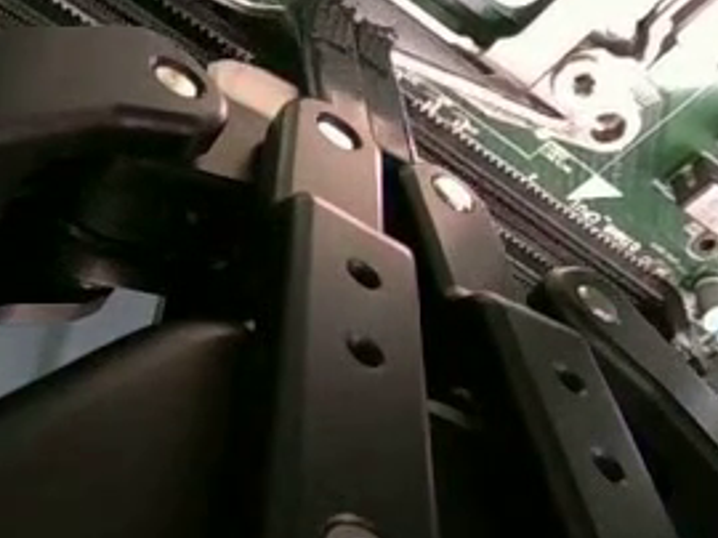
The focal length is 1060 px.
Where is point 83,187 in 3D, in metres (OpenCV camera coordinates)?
(-0.029, -0.009, 0.110)

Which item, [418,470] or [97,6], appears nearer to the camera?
[418,470]

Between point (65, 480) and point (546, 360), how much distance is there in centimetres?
5.2

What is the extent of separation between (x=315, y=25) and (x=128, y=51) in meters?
0.040

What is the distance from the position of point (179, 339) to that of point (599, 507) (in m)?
0.038

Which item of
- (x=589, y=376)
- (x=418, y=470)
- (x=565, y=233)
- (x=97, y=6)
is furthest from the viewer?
(x=565, y=233)

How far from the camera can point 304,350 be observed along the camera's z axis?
0.279 ft

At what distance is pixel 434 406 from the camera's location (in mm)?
104

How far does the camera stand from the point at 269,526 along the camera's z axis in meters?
0.069

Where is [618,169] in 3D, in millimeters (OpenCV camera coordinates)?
(42, -17, 180)

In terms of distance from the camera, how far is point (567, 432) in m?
0.096

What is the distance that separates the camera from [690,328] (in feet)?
0.636

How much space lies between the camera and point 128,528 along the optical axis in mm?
70

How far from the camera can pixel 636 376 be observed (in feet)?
0.400

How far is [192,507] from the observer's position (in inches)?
2.96

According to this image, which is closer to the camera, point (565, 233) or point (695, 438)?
point (695, 438)

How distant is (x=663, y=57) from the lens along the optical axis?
0.537 feet

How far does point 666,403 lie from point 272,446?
2.36 inches

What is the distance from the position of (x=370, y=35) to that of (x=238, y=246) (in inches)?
2.04

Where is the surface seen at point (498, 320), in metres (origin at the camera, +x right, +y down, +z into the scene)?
(0.014, 0.005, 0.109)

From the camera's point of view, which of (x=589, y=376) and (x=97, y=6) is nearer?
(x=589, y=376)

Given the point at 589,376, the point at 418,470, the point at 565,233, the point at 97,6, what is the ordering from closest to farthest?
the point at 418,470 < the point at 589,376 < the point at 97,6 < the point at 565,233
